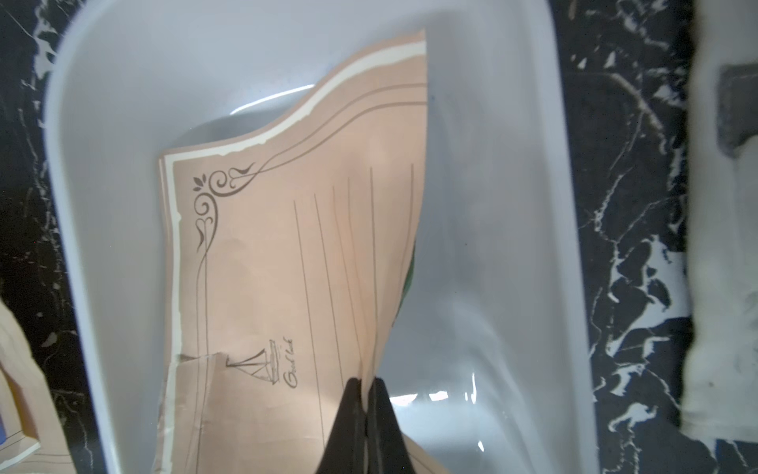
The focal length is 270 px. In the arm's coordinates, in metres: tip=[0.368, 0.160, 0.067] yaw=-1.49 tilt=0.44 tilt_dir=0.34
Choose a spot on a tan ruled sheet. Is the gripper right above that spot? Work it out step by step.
Tan ruled sheet: pixel (293, 203)
Where the gripper would land: (380, 336)
Gap right in the picture: about -0.039 m
Gap up in the picture: about 0.065 m
Picture right, in the arm's axes = (cos(yaw), sin(yaw)) = (cos(-1.49), sin(-1.49)) = (0.081, -0.997)
Picture up, in the arm's axes = (-sin(yaw), cos(yaw)) = (0.997, 0.081)
Move = gap right * picture right + gap up * picture up = -0.039 * (0.081, -0.997) + 0.065 * (0.997, 0.081) = (0.062, 0.044) m
Goal = tip + move = (0.368, 0.160) + (0.062, 0.044) = (0.430, 0.204) m
Length of the move = sqrt(0.062^2 + 0.044^2) = 0.076 m
Lined up (within 0.02 m)? 0.076 >= 0.02, so no
